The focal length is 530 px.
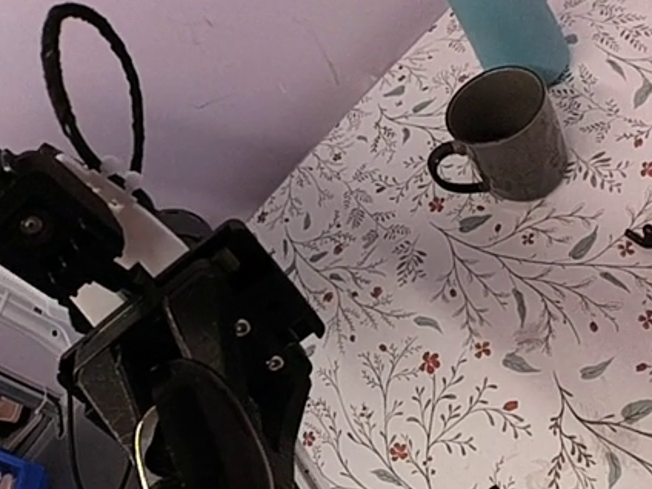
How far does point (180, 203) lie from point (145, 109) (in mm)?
146

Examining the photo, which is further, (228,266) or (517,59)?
(517,59)

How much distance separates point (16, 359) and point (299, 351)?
671mm

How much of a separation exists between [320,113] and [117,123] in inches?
11.51

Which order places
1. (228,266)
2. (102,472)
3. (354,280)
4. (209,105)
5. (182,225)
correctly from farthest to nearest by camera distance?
(209,105), (102,472), (354,280), (182,225), (228,266)

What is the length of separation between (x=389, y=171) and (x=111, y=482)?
50.0 cm

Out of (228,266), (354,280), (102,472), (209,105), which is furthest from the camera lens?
(209,105)

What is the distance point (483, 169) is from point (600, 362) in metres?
0.186

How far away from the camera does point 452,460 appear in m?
0.361

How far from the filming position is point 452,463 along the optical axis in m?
0.359

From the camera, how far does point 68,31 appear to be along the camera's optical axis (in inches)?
21.25

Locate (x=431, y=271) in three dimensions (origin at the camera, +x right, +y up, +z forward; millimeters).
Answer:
(95, -24, 469)

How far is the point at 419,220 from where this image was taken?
512 mm

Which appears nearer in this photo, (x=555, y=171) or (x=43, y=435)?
(x=555, y=171)

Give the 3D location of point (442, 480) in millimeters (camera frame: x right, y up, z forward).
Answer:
(88, -173, 355)

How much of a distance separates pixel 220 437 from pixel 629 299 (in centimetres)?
34.1

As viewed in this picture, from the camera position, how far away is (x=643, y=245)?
0.354m

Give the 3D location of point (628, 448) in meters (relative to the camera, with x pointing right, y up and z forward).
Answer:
(0.201, -0.131, 0.289)

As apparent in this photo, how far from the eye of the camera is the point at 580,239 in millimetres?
394

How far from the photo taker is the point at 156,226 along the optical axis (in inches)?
7.80

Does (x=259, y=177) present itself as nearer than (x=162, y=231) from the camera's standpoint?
No

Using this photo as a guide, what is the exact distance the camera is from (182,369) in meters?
0.128

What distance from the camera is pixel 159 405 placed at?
0.404 ft
